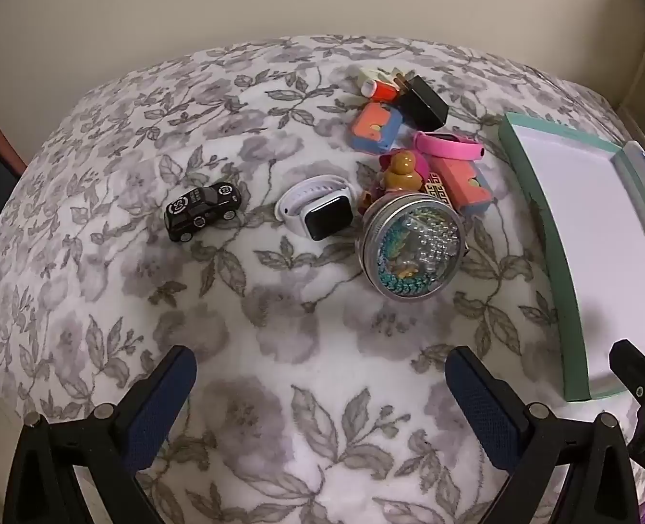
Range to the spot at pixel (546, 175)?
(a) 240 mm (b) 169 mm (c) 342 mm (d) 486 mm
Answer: (a) 240 mm
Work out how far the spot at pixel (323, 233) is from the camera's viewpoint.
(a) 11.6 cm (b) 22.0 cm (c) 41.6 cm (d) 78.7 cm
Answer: (b) 22.0 cm
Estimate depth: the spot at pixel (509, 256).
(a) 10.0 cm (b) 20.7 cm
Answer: (b) 20.7 cm
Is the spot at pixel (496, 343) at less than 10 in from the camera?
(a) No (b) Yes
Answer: (b) Yes
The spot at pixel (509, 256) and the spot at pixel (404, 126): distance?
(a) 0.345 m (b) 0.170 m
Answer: (b) 0.170 m
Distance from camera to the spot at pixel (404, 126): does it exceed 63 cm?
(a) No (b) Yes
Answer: (a) No
